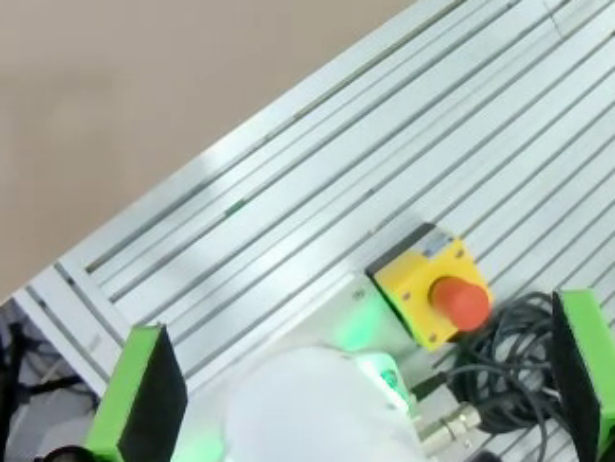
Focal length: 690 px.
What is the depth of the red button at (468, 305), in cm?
55.6
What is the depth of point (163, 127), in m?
0.38
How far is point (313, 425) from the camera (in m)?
0.47
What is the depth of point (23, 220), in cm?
35.3
